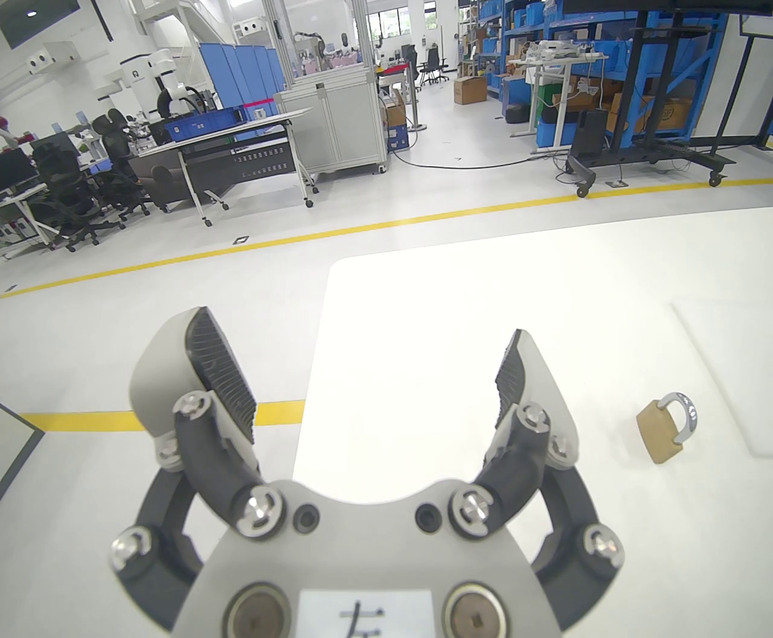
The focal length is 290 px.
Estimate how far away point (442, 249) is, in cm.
49.8
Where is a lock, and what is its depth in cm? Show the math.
Location: (660, 430)
Opposite edges: (657, 400), (681, 450)
Span in the image = √((681 - 657)² + (450 - 400)²) = 55 px
Actual span ≈ 4.2 cm
Distance from the camera = focal length · actual span / span in the image = 290 · 4.2 / 55 = 22.1 cm
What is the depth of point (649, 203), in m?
1.747
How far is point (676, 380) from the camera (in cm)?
27.5
